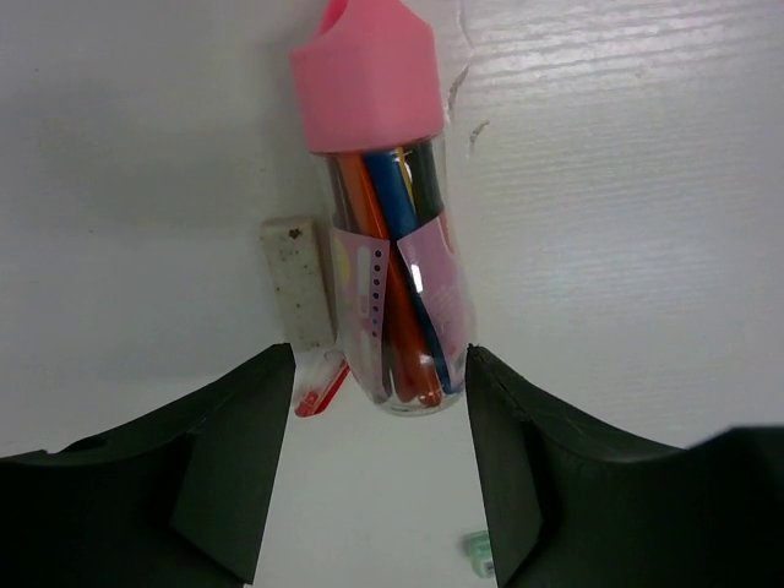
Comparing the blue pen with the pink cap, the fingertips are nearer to the blue pen.
